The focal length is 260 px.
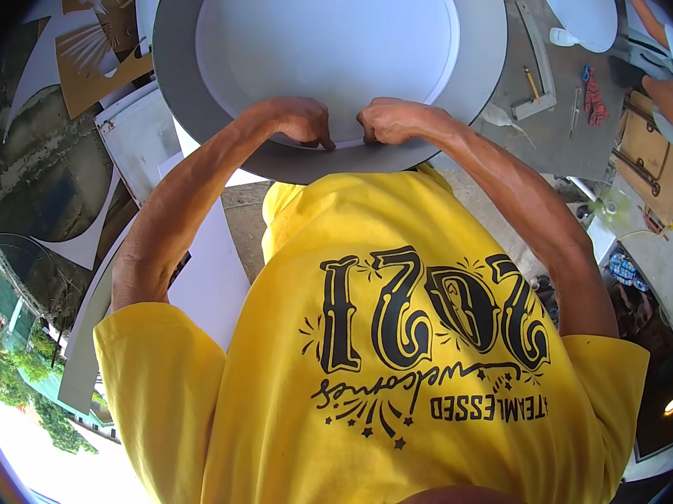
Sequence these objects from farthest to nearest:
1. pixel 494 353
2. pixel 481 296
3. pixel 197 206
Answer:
pixel 197 206, pixel 481 296, pixel 494 353

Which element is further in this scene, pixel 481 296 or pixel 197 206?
pixel 197 206

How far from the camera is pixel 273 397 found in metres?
0.138

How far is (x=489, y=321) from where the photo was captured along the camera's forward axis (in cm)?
17.0

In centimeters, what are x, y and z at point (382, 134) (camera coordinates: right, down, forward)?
(6.0, -15.6, 31.4)

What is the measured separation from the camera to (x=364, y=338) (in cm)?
16.7

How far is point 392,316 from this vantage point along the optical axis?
171 mm

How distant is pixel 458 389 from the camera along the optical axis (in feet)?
0.424

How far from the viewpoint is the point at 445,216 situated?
0.779 ft

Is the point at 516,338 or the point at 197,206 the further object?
the point at 197,206

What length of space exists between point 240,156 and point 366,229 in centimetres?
15.9

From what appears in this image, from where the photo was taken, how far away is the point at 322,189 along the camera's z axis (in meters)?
0.281

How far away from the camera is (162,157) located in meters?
0.929

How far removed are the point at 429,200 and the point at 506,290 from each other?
0.124m

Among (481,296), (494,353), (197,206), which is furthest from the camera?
(197,206)

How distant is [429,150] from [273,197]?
26.7 cm

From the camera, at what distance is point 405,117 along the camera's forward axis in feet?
0.888

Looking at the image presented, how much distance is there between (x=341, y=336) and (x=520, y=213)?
22.8 cm

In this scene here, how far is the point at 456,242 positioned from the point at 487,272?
1.74 inches

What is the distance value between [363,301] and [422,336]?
49 mm

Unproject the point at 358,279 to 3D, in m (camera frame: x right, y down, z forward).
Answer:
(0.016, 0.020, 0.188)

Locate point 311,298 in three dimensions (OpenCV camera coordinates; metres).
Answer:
(-0.019, 0.034, 0.187)
